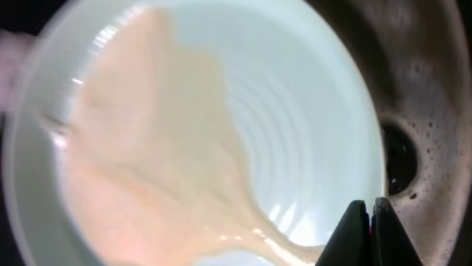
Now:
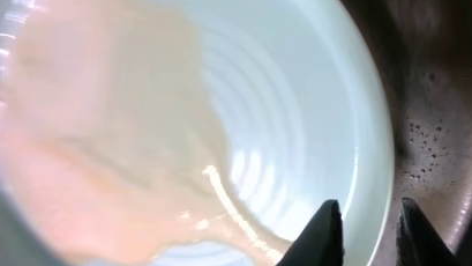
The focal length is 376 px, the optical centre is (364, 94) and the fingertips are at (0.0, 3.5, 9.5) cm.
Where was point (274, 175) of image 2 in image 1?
[287, 189]
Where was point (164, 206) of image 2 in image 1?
[198, 218]
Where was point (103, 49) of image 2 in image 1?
[153, 91]
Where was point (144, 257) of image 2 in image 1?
out of view
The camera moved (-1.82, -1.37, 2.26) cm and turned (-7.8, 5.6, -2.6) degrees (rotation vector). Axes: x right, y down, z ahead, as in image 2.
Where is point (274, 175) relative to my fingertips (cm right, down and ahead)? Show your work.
Same point in image 1: (287, 189)
Lens distortion: small
With the camera's turn undone = (287, 189) rotated by (7.8, -5.6, 2.6) degrees = (247, 133)
Disparity in y = 133 - 175 = -42 px
Pixels from centre = 133 - 94 = 39 px
Depth = (focal length * move down - pixels from centre * move ahead) / disparity = (376 * (-1.37) - 39 * 2.26) / (-42) = (-515.12 - 88.14) / (-42) = -603.26 / (-42) = 14.4 cm
Right of the camera = (x - centre x) * depth / focal length = (274 - 364) * 14.4 / 376 = -3.4 cm
Down from the camera = (y - centre y) * depth / focal length = (175 - 94) * 14.4 / 376 = 3.1 cm
From the fingertips = (right, down, depth) - fingertips = (-3.4, 3.1, 14.4) - (0.0, 3.5, 9.5) = (-3.4, -0.4, 4.9) cm
Would the fingertips close on that exact spot? no
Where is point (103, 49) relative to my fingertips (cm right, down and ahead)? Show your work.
Same point in image 1: (153, 91)
Lens distortion: small
With the camera's turn undone = (153, 91) rotated by (7.8, -5.6, 2.6) degrees = (100, 26)
Disparity in y = 26 - 49 = -23 px
Pixels from centre = 26 - 94 = -68 px
Depth = (focal length * move down - pixels from centre * move ahead) / disparity = (376 * (-1.37) - (-68) * 2.26) / (-23) = (-515.12 - (-153.68)) / (-23) = -361.44 / (-23) = 15.7 cm
Right of the camera ≈ -11.1 cm
Down from the camera ≈ -1.9 cm
From the fingertips = (right, down, depth) - fingertips = (-11.1, -1.9, 15.7) - (0.0, 3.5, 9.5) = (-11.1, -5.4, 6.2) cm
Would the fingertips close on that exact spot? no
